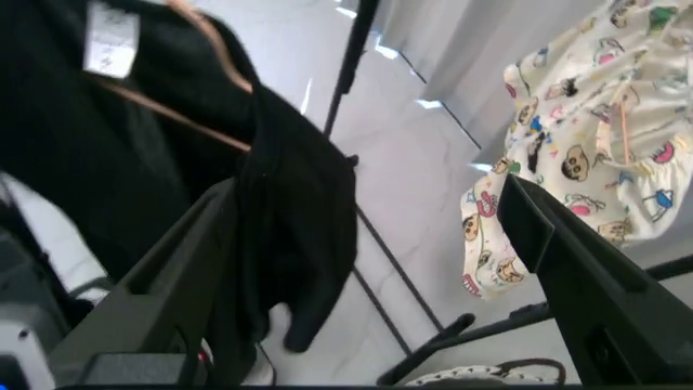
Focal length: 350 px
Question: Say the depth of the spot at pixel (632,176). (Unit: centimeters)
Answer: 38.8 cm.

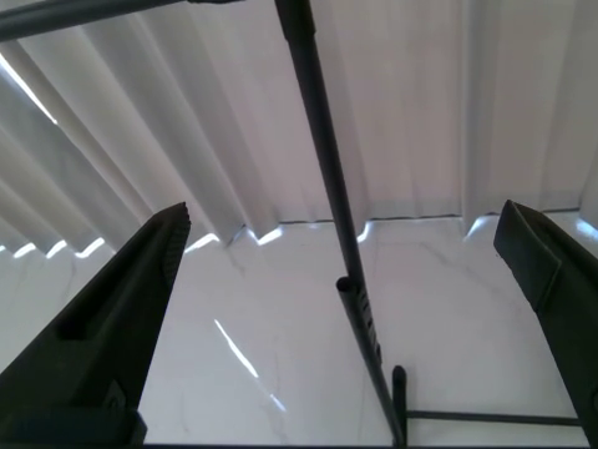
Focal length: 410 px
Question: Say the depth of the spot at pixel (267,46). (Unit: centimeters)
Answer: 108.7 cm.

